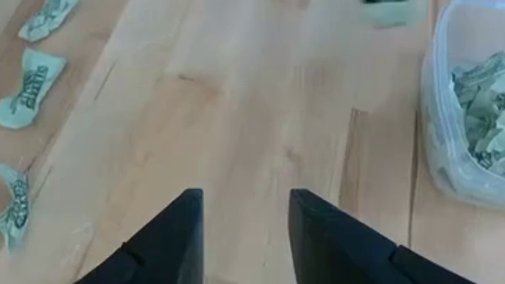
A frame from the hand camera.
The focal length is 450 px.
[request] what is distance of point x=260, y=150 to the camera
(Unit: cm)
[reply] 28.8 cm.
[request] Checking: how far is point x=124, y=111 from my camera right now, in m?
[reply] 0.287 m.
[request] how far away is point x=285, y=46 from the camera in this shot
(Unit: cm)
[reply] 33.2 cm.
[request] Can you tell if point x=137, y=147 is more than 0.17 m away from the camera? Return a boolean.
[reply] True
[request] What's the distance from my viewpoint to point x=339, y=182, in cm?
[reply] 28.5 cm.
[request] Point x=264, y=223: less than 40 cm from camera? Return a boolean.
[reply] True
